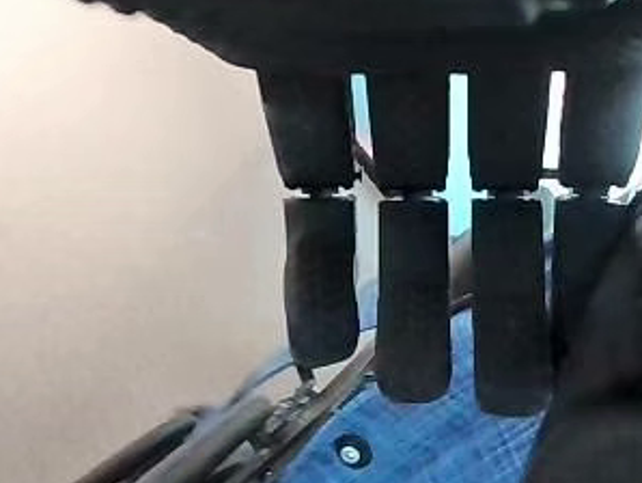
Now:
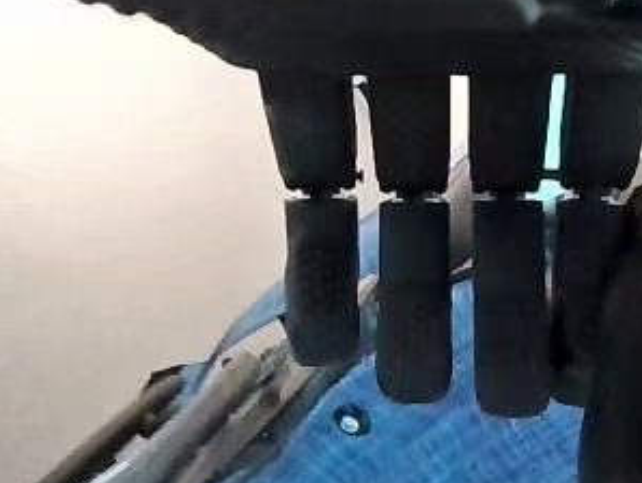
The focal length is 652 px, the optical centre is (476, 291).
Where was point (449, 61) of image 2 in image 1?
on the gripper
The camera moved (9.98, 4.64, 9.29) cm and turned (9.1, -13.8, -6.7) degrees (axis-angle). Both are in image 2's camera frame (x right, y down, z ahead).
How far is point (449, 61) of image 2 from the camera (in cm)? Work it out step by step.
Same point in image 1: it moves with the camera, so can't triangulate
Depth by eye: about 8.9 cm
